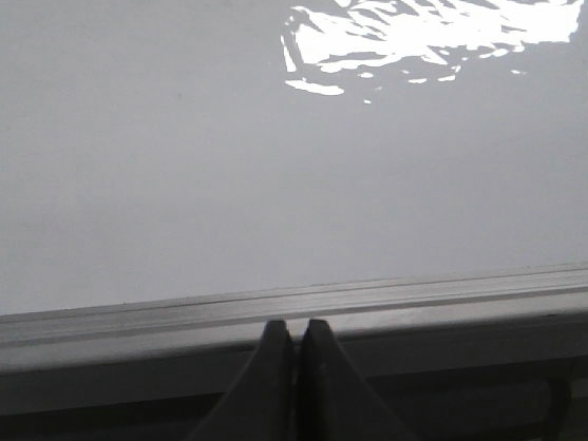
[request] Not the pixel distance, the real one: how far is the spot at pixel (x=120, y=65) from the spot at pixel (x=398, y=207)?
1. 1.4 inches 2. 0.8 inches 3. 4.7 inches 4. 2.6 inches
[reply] 3. 4.7 inches
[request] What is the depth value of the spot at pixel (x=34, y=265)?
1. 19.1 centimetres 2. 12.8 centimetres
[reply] 1. 19.1 centimetres
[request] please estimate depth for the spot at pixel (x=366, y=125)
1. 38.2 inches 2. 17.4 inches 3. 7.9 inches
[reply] 3. 7.9 inches
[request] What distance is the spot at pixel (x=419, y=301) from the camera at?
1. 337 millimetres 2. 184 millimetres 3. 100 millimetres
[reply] 2. 184 millimetres
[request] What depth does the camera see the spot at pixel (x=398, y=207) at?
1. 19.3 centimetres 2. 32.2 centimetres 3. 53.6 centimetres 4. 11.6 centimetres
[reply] 1. 19.3 centimetres
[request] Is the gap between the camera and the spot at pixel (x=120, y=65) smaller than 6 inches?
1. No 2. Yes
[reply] 1. No
